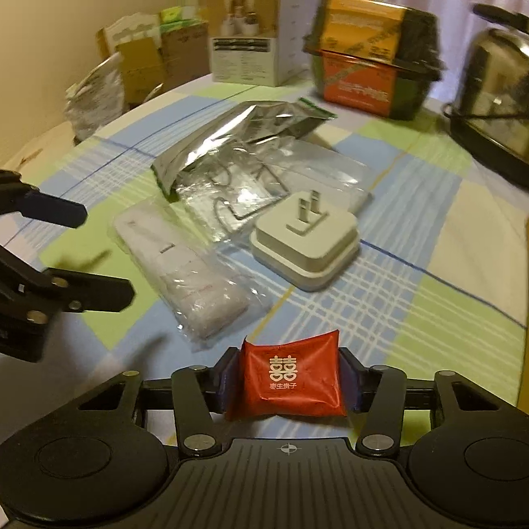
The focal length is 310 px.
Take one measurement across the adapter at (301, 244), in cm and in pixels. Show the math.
Real size ≈ 6.3 cm
Endpoints: (280, 276), (329, 202)
Apparent size = √((329 − 280)² + (276 − 202)²) = 89 px
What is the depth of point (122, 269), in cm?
20.8
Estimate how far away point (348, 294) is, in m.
0.200
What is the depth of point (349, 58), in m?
0.314
